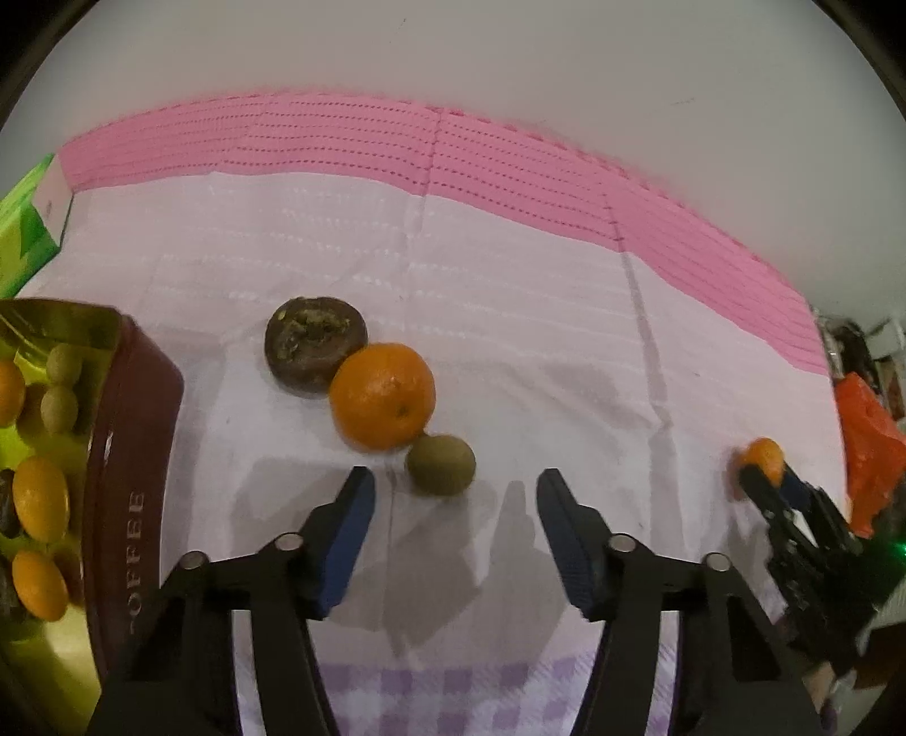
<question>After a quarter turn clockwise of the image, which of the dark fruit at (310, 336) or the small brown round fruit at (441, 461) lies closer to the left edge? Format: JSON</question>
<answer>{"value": "the small brown round fruit"}</answer>
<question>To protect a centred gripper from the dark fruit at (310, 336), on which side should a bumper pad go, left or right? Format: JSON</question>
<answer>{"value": "left"}</answer>
